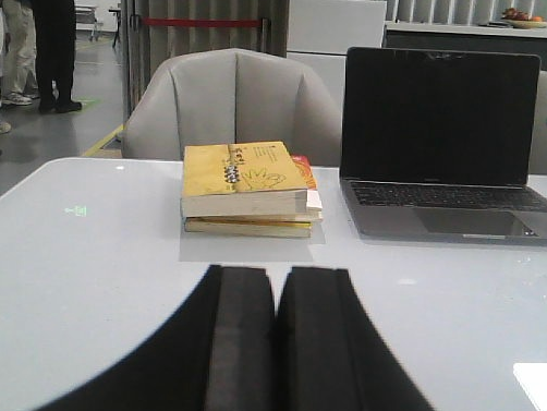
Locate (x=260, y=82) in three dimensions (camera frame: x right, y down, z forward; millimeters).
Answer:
(-29, -285, 1225)

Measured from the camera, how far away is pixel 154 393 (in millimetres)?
74

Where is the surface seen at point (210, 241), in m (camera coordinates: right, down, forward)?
(-0.075, 0.043, 0.639)

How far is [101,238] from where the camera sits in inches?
25.16

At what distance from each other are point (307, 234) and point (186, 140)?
1.999 ft

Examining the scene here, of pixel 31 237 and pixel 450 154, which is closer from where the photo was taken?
pixel 31 237

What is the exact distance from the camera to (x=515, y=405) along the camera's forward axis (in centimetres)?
39.6

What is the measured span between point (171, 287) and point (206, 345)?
462 mm

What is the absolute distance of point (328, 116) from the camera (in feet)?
3.74

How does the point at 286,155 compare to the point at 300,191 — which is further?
the point at 286,155

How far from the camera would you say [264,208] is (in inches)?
24.37

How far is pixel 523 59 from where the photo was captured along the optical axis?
0.82 meters

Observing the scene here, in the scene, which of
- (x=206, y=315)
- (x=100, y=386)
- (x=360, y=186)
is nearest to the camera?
(x=100, y=386)

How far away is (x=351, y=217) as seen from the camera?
28.44 inches

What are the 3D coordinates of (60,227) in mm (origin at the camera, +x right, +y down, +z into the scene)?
(-262, 26, 665)

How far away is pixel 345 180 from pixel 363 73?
0.551 feet

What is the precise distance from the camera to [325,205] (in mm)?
764

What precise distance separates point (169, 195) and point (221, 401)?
2.359 ft

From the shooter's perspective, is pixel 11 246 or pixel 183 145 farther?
pixel 183 145

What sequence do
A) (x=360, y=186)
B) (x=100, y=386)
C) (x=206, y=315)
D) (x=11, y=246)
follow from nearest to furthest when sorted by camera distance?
1. (x=100, y=386)
2. (x=206, y=315)
3. (x=11, y=246)
4. (x=360, y=186)

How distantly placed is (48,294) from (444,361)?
0.36 metres

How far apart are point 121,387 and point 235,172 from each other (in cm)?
60.8

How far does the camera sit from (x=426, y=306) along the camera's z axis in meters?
0.52
